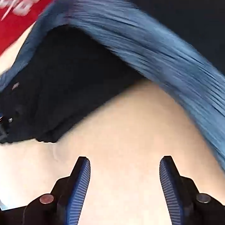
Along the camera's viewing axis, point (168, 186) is 91 mm out.
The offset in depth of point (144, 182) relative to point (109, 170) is -30 mm.
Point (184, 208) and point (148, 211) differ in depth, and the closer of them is point (184, 208).
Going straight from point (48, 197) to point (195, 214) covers 63 mm.
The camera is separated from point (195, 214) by 67 mm.
